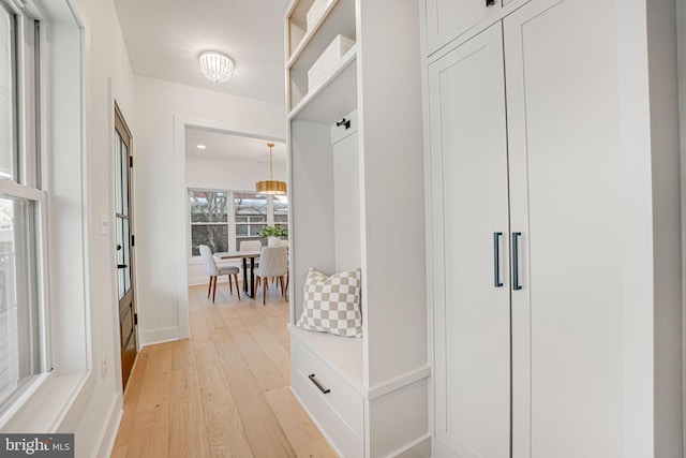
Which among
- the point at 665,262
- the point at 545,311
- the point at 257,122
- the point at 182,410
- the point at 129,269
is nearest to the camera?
the point at 665,262

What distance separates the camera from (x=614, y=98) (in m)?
0.82

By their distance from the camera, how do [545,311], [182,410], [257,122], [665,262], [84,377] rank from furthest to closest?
[257,122] > [182,410] > [84,377] > [545,311] > [665,262]

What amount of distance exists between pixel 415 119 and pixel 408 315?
0.92m

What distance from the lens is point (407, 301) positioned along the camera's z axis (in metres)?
1.34

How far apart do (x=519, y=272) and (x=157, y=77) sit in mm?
3466

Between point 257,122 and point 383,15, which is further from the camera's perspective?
point 257,122

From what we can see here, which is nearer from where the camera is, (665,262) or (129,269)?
(665,262)

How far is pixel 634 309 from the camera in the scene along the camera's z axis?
0.78 meters

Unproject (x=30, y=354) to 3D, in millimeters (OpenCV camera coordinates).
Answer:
(-1159, 465, 1073)

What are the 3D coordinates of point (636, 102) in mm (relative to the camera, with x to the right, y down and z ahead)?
(777, -335, 767)

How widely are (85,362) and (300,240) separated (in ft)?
3.98

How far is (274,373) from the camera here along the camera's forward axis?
7.22 ft

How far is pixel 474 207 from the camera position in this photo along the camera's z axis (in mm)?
1188

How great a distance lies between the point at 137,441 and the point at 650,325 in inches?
86.4

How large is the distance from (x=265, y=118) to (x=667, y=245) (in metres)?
3.44

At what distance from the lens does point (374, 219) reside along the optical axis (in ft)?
4.11

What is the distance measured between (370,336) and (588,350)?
0.73m

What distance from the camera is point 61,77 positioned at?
1.21 m

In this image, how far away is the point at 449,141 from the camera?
1.27 m

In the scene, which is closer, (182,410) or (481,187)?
(481,187)

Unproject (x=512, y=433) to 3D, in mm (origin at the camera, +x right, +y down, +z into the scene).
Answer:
(636, 766, 1083)

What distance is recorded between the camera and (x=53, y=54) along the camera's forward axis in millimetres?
1202
